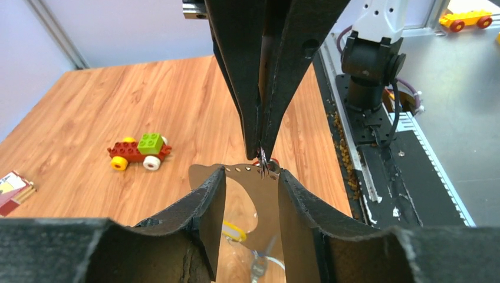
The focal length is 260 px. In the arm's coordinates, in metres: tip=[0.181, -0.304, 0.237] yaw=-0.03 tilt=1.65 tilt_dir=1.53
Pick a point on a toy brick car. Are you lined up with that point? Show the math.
Toy brick car: pixel (148, 151)
Going straight down, the gripper lands at: (252, 173)
Offset right in the image ≈ -0.212 m
Offset up in the image ≈ 0.198 m
Image right, in the arm's axes = (cos(yaw), sin(yaw)) = (cos(-0.03), sin(-0.03)) = (1.000, -0.030)
Image up, in the arm's axes = (-sin(yaw), cos(yaw)) = (0.030, 1.000)
Move = offset right × image right + offset up × image up = -0.212 × (1.000, -0.030) + 0.198 × (0.030, 1.000) = (-0.206, 0.204) m
New position = tip + move = (0.181, -0.304) + (-0.206, 0.204) = (-0.025, -0.100) m
Length of the move = √((-0.206)² + 0.204²) = 0.290 m
Lined up (within 0.02 m)? 0.290 ≥ 0.02, so no
